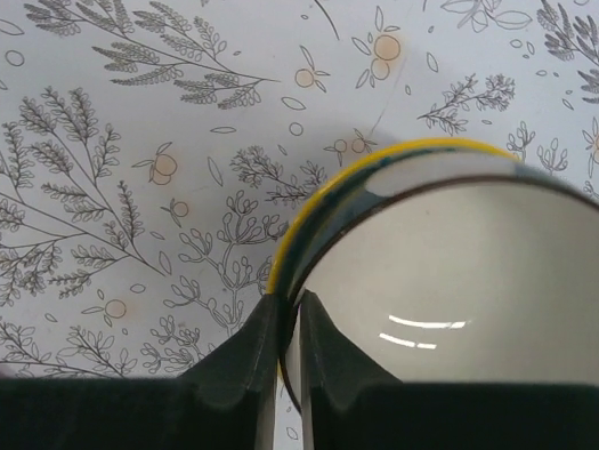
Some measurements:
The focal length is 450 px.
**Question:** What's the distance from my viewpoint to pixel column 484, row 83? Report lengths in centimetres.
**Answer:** Estimated at 22.7 centimetres.

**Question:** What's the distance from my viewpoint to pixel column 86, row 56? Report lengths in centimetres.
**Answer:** Estimated at 18.2 centimetres.

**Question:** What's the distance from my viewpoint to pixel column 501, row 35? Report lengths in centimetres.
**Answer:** Estimated at 22.4 centimetres.

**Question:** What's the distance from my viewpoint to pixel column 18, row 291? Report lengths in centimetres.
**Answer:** Estimated at 19.0 centimetres.

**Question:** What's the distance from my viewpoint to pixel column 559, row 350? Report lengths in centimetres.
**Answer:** Estimated at 16.9 centimetres.

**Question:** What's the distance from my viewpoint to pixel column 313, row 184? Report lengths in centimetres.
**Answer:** Estimated at 21.4 centimetres.

